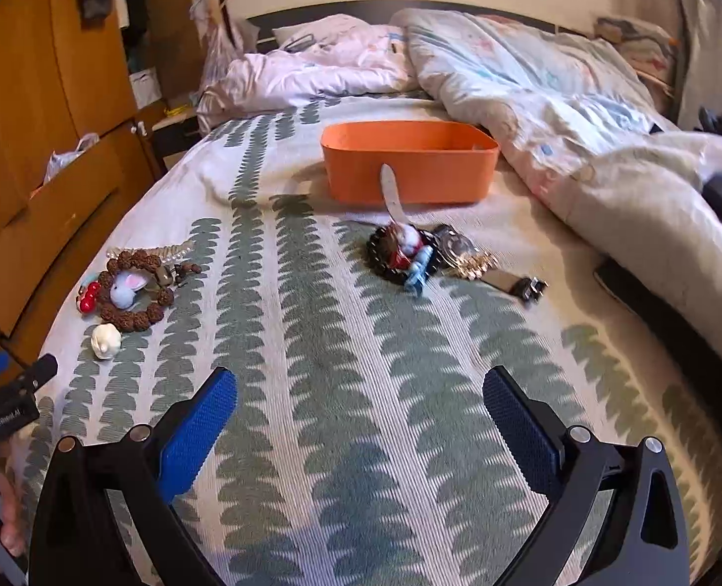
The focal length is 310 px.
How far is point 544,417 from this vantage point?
73 millimetres

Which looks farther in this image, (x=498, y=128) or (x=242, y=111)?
(x=242, y=111)

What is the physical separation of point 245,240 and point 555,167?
1.227 ft

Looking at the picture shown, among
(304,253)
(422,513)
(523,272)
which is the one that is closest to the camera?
(422,513)

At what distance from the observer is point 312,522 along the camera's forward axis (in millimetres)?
129

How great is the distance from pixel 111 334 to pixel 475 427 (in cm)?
30.2

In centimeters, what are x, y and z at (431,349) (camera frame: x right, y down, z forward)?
(4.5, 3.6, 19.1)

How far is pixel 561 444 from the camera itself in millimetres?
62

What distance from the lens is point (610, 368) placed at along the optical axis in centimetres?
16.6

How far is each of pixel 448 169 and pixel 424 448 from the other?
250mm

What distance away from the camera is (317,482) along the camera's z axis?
0.14 metres

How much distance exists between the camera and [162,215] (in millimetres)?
380

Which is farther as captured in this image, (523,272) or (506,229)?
(506,229)

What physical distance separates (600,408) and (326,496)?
179 mm

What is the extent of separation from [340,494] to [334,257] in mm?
189

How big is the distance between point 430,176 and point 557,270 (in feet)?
0.51

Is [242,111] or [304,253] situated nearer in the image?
[304,253]

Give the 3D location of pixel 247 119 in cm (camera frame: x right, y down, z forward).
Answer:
(-33.5, -50.9, 75.4)

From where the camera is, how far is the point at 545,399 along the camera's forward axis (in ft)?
0.51

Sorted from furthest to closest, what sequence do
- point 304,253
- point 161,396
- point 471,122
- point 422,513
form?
1. point 471,122
2. point 304,253
3. point 161,396
4. point 422,513

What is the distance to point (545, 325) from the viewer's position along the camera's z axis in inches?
7.74

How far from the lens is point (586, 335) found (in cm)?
18.8

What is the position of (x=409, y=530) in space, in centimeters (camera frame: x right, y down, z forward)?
(2.5, 12.3, 12.2)
